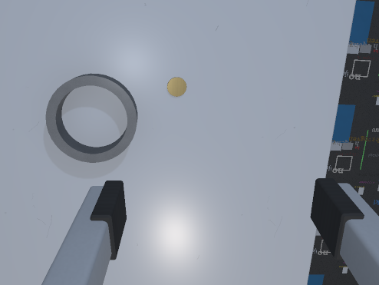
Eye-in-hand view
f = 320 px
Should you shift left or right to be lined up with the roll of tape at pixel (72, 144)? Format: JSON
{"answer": "left"}
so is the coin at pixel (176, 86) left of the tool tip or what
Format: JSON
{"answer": true}
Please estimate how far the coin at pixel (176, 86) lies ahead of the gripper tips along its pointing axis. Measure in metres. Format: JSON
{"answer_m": 0.266}
